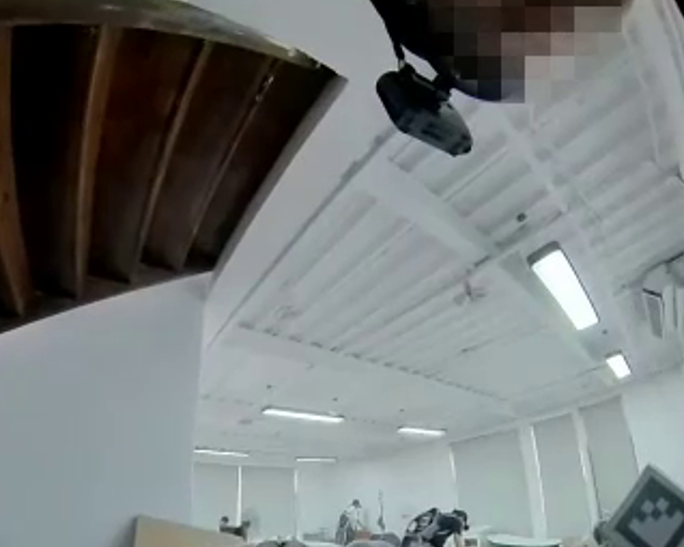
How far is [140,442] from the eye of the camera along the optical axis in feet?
3.694

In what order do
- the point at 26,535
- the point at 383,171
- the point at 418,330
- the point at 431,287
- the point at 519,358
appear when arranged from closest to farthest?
the point at 26,535 < the point at 383,171 < the point at 431,287 < the point at 418,330 < the point at 519,358

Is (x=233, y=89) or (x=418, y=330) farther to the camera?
(x=418, y=330)

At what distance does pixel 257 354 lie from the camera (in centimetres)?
268.1

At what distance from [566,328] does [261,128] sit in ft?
9.257

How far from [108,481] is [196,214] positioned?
1251 millimetres

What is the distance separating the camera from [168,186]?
1.280m

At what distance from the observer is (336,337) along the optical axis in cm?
290.0

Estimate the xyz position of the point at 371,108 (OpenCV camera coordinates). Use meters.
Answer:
(0.110, -0.573, 1.163)

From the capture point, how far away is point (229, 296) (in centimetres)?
186.7

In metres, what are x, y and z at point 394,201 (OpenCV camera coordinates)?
(0.236, -0.326, 1.538)

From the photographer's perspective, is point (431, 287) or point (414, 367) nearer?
point (431, 287)

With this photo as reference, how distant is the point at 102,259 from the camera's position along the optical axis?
4.239ft

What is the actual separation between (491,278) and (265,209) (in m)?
1.369

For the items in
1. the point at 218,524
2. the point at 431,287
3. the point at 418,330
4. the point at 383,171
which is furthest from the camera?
the point at 218,524

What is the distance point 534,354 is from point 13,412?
4.367m

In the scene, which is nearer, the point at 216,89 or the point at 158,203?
the point at 216,89

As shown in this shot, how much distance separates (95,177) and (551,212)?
7.429ft

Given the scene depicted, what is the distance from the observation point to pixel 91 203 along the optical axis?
104.5 centimetres

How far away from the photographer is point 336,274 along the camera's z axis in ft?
7.337

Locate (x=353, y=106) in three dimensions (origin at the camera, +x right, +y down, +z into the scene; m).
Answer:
(0.052, -0.575, 1.148)

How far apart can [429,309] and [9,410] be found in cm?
272.5

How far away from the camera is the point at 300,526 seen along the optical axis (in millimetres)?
4292
